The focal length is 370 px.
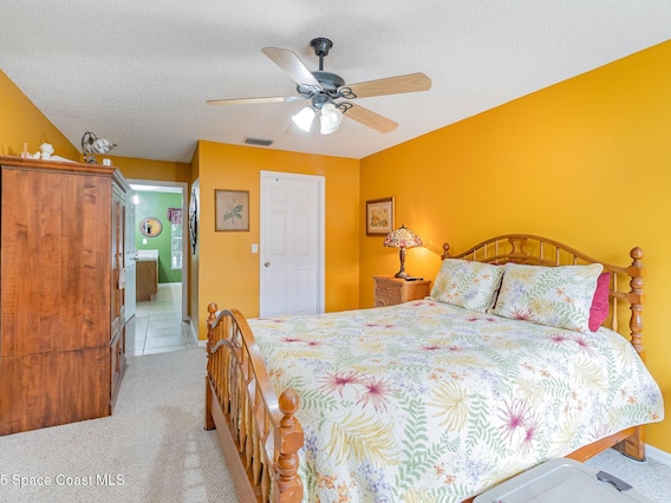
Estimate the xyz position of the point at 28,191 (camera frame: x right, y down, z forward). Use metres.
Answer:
(-2.08, -0.40, 2.52)

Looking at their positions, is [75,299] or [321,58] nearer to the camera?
[321,58]

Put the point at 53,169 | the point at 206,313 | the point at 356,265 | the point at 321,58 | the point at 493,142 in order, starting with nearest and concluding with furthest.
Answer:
the point at 321,58
the point at 53,169
the point at 493,142
the point at 206,313
the point at 356,265

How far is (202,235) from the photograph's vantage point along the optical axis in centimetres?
432

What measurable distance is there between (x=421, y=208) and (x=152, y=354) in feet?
11.3

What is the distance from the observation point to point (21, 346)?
2.50 meters

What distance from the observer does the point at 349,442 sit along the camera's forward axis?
1.24 meters

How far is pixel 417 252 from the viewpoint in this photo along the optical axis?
4242mm

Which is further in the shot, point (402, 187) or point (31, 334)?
point (402, 187)

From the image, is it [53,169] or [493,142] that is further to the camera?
[493,142]

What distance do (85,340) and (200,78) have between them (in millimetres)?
2064

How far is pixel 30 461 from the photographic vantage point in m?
2.20

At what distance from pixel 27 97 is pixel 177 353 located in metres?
2.78

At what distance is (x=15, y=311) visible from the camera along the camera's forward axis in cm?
249

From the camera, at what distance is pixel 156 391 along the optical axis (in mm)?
3198

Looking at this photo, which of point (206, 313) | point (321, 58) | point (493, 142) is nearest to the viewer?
point (321, 58)

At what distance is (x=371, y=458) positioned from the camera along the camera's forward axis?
4.01 ft

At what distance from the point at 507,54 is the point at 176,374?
3.81 metres

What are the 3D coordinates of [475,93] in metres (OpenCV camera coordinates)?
(1.12, -1.26, 2.91)

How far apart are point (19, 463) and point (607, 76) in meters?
4.41

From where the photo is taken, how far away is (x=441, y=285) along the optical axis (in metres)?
3.12

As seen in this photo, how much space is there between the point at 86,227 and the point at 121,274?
675 mm

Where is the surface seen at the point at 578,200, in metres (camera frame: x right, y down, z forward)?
(1.75, -0.37, 2.61)
